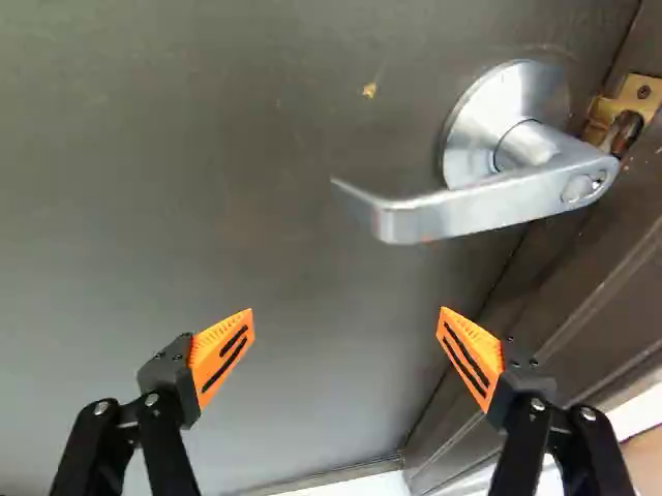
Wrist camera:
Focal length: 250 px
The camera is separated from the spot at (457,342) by 152 mm.
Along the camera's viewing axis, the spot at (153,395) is 102 mm out.
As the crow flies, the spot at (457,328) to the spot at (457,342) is 9 mm.
